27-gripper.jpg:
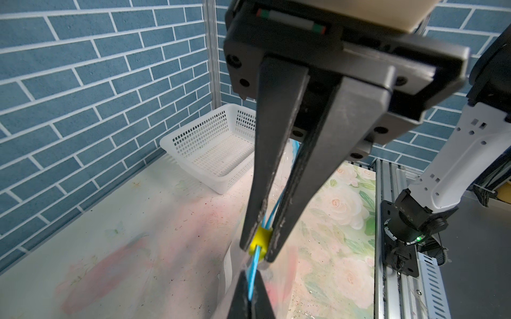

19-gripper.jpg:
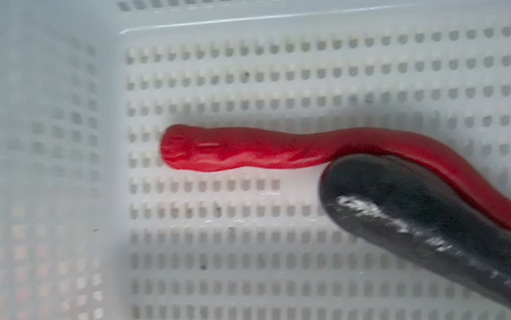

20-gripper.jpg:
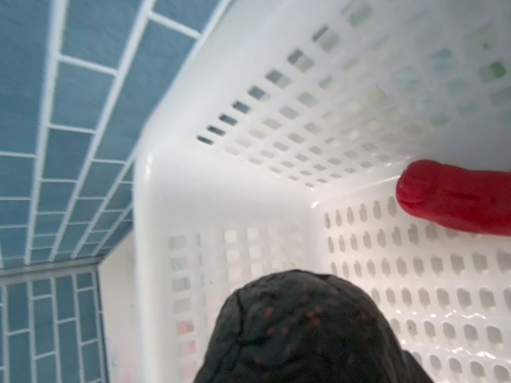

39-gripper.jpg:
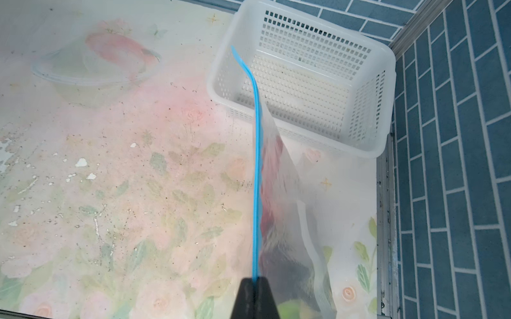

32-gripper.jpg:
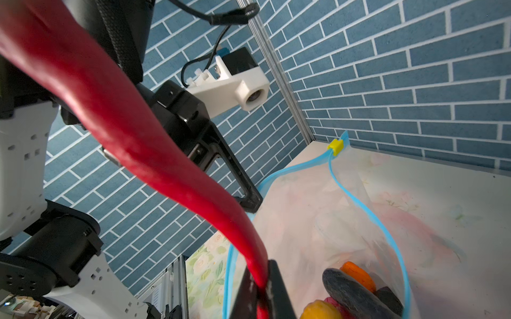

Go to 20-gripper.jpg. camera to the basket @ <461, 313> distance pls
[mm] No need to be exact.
About 112 mm.
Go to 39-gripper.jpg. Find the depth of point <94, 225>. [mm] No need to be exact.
Somewhere near 398 mm.
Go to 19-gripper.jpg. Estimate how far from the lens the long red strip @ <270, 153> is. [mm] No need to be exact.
Depth: 248 mm.
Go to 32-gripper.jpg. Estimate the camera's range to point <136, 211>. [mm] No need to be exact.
It's roughly 626 mm from the lens.
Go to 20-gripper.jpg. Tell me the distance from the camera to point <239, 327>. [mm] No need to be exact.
It's 66 mm away.
